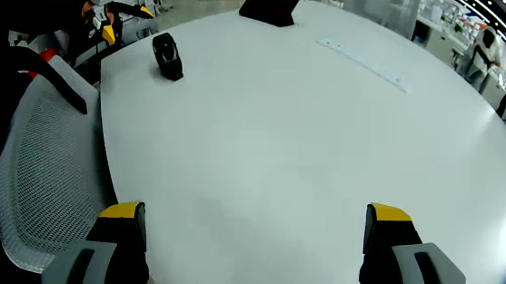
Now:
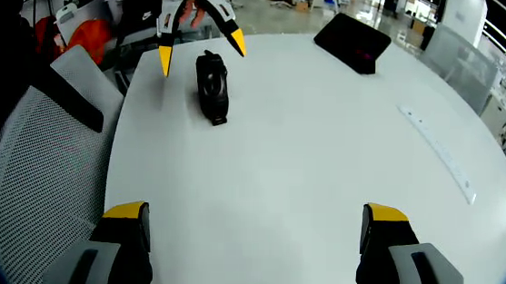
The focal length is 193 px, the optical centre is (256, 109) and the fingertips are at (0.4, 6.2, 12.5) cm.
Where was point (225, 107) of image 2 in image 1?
[180, 66]
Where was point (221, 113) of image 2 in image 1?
[178, 71]
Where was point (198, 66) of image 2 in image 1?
[155, 44]
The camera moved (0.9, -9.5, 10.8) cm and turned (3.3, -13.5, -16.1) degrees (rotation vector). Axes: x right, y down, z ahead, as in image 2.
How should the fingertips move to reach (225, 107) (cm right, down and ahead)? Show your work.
Same point in image 1: (180, 66)
Lens distortion: too large to triangulate
Depth by eye ~ 29.1 cm
Right of the camera = (x - centre x) * depth / focal length = (225 - 256) * 29.1 / 193 = -4.7 cm
Down from the camera = (y - centre y) * depth / focal length = (107 - 109) * 29.1 / 193 = -0.3 cm
Offset = (right, down, depth) - fingertips = (-4.7, -0.3, 29.1) - (0.4, 6.2, 12.5) = (-5.1, -6.5, 16.6) cm
Between the fingers? no
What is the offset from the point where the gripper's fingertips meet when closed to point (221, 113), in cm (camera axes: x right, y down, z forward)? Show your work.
Same point in image 1: (178, 71)
Lens distortion: too large to triangulate
Depth by eye ~ 29.5 cm
Right of the camera = (x - centre x) * depth / focal length = (221 - 256) * 29.5 / 193 = -5.3 cm
Down from the camera = (y - centre y) * depth / focal length = (113 - 109) * 29.5 / 193 = 0.6 cm
Offset = (right, down, depth) - fingertips = (-5.3, 0.6, 29.5) - (0.4, 6.2, 12.5) = (-5.7, -5.6, 17.0) cm
Between the fingers? no
